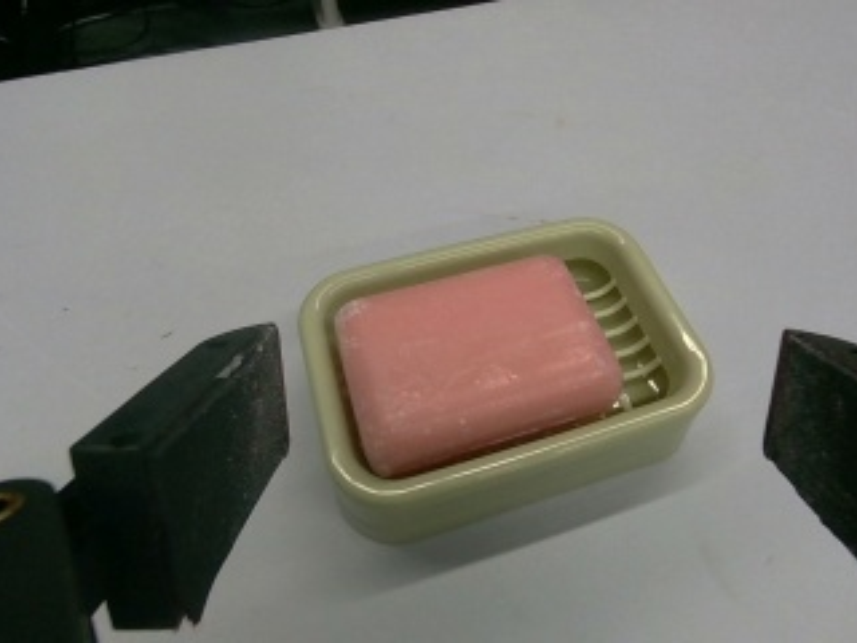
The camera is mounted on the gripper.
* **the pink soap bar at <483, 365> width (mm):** 53
